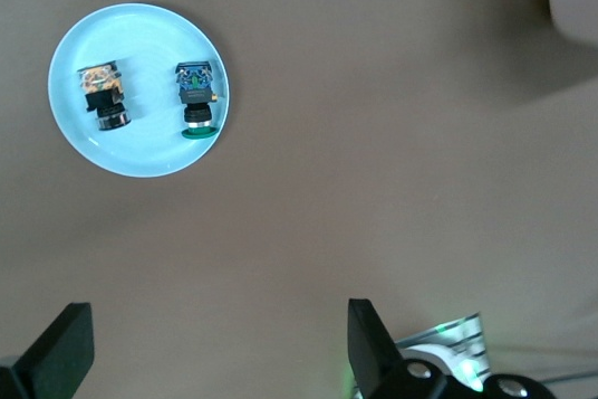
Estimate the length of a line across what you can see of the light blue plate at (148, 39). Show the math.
Physical span ≈ 18.3 cm
Edges: (100, 166), (176, 15)
Apparent span = √((176 − 100)² + (166 − 15)²) = 169 px
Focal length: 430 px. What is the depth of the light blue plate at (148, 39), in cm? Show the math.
Distance from the camera = focal length × physical span ÷ apparent span = 430 × 18.3 ÷ 169 = 46.6 cm
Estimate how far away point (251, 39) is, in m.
0.458
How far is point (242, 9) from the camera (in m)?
0.446
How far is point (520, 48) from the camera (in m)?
0.487
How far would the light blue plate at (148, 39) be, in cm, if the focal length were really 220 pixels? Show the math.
Distance from the camera = focal length × physical span ÷ apparent span = 220 × 18.3 ÷ 169 = 23.8 cm
